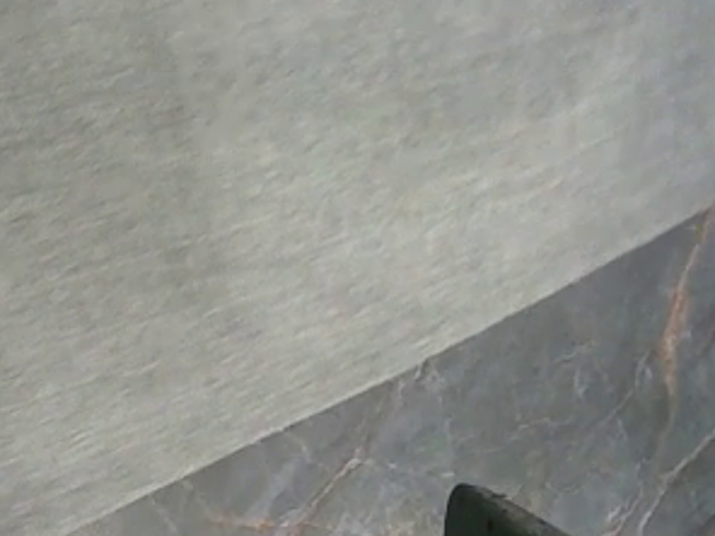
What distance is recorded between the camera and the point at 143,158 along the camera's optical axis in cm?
23.1

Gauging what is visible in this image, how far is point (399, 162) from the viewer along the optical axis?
0.914 ft

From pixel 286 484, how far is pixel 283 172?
7.8cm

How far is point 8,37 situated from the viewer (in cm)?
20.9

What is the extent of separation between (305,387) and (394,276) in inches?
1.52

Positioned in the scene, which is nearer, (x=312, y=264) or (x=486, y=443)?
(x=312, y=264)

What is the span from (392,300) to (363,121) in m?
0.047

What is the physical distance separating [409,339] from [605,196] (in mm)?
82

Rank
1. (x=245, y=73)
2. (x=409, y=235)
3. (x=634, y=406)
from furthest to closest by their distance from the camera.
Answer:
1. (x=634, y=406)
2. (x=409, y=235)
3. (x=245, y=73)

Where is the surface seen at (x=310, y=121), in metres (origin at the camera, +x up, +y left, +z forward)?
(0.035, 0.012, 0.260)

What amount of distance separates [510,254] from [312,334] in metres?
0.070

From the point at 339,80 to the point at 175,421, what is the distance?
92 millimetres

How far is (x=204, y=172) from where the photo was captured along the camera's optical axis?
9.50 inches

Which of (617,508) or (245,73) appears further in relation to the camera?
(617,508)

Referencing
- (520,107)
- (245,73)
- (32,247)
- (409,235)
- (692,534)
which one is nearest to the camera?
(32,247)

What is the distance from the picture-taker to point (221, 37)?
9.51 inches

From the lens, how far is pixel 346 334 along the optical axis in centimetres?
27.2

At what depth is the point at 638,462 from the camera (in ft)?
1.163

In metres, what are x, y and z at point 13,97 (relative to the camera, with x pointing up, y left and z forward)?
(0.035, 0.071, 0.211)

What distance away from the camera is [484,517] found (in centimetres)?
13.4

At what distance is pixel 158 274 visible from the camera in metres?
0.236

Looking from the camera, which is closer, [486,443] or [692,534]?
[486,443]

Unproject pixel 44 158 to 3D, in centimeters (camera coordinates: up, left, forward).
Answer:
(2.4, 6.6, 21.6)
